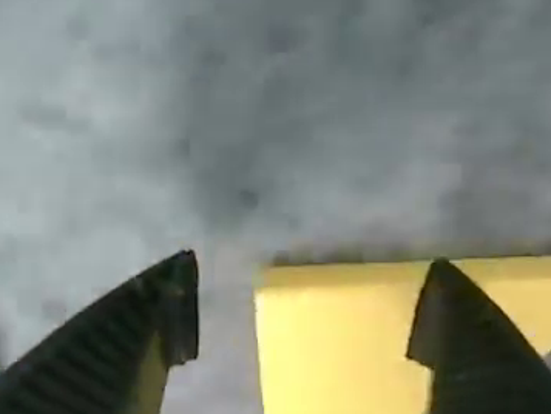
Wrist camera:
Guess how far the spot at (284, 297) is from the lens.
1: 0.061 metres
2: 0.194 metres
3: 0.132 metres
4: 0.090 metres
3
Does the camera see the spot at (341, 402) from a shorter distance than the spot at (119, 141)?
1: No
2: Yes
1
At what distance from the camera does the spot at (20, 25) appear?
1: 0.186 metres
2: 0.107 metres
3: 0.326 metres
2
